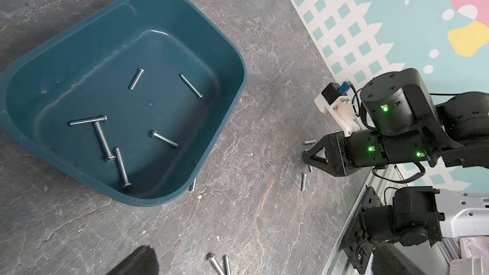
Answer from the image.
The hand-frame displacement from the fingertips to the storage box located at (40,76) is 192 millimeters left, 40 millimeters up and 134 millimeters forward.
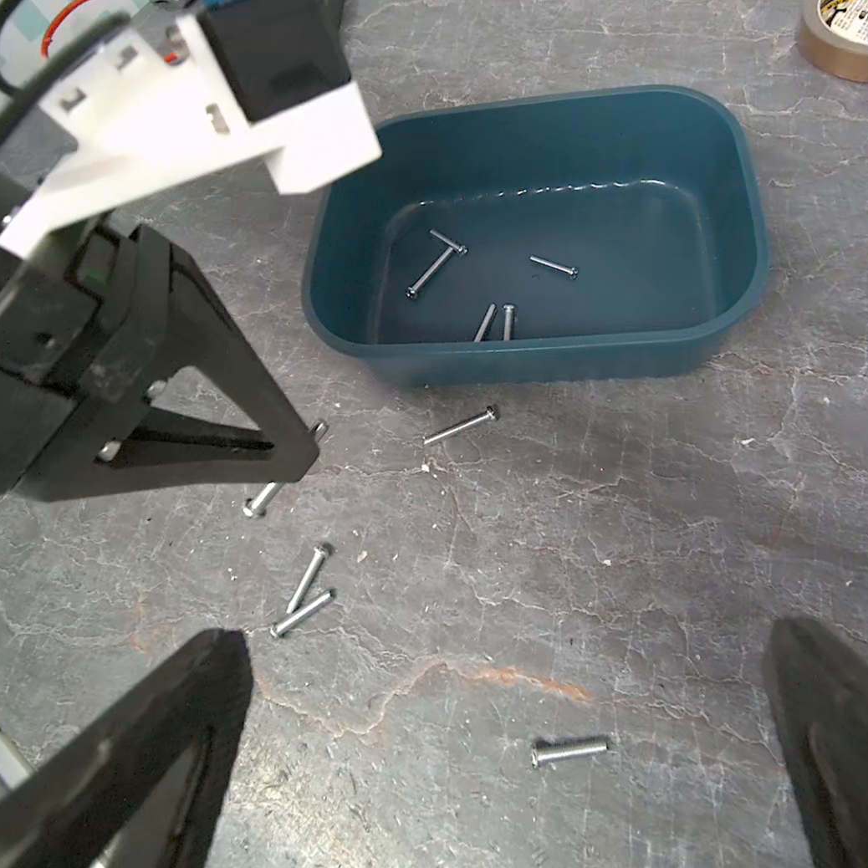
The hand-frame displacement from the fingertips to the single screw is 27 millimeters right, 171 millimeters down and 87 millimeters forward.
